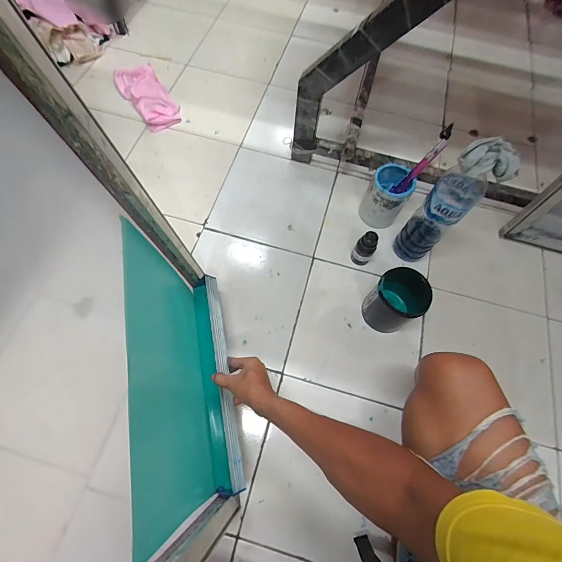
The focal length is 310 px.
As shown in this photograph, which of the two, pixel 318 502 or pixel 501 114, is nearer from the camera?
pixel 318 502

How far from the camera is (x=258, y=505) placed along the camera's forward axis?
23.36 inches

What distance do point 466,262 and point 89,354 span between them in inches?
38.24

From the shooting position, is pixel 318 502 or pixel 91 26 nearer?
pixel 318 502

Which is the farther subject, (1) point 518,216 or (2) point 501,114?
(2) point 501,114

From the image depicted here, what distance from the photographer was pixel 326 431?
16.93 inches

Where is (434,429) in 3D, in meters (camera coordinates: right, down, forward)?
(0.199, 0.193, 0.408)

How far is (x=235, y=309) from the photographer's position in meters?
0.75

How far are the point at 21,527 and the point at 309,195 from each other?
0.94 m

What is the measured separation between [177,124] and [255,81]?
31.0 centimetres

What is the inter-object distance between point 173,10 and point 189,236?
97.5 cm

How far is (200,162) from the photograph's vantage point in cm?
90.7

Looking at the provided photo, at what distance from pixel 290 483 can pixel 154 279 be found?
1.531ft

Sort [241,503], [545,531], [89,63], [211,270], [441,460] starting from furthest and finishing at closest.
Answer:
1. [89,63]
2. [211,270]
3. [241,503]
4. [441,460]
5. [545,531]

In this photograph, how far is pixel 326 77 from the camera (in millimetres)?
688

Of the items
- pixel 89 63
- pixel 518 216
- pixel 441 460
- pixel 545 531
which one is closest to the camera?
pixel 545 531

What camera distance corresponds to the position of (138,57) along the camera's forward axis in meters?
1.06

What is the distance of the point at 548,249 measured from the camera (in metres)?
0.82

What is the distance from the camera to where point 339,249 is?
818mm

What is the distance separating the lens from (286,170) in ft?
3.03

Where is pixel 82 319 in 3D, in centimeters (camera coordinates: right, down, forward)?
(-46.7, 9.1, 73.8)

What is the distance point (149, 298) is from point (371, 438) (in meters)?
0.36

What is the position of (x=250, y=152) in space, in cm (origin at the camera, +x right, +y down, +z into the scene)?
(-9.0, -38.5, 93.8)
